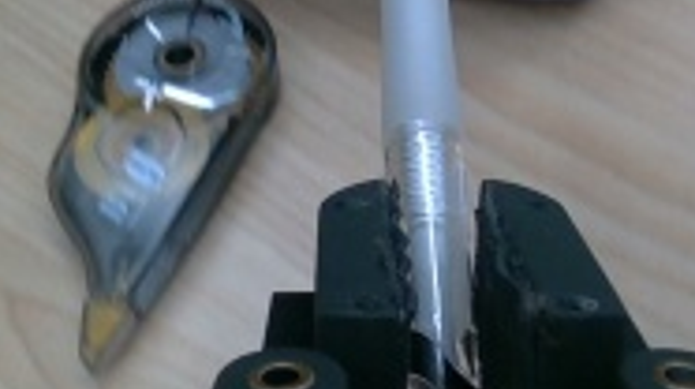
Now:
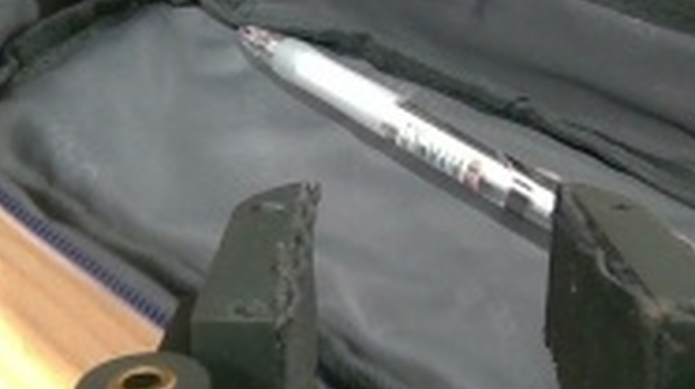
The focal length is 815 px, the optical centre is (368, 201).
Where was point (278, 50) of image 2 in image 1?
out of view
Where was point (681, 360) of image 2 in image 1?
on the gripper
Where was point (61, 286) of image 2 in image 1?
out of view
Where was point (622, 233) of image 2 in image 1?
on the gripper
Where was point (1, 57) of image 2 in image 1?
out of view
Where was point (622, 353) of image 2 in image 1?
on the gripper
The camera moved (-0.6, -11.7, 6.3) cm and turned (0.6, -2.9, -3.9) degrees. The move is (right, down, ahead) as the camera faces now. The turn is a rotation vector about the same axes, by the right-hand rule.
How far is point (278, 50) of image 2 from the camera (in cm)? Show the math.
Same point in image 1: out of view, so can't triangulate
Estimated depth ~ 22.9 cm
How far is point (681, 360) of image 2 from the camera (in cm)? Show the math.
Same point in image 1: it moves with the camera, so can't triangulate
Estimated depth ~ 7.3 cm
